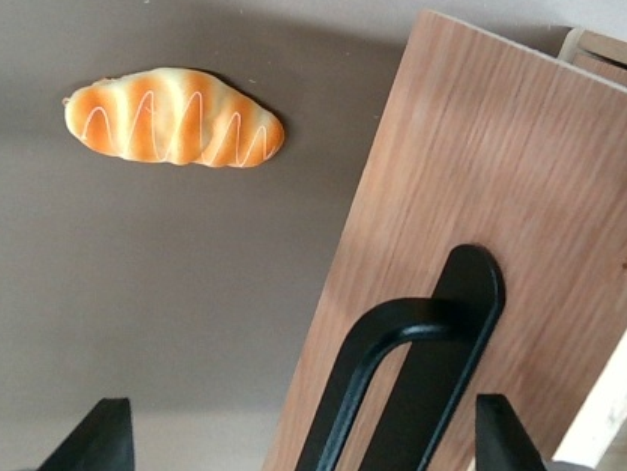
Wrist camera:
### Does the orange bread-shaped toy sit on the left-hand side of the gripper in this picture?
Yes

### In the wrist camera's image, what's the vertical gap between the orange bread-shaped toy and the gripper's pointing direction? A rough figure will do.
Up: 7 centimeters

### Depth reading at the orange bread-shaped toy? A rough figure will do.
35 centimeters

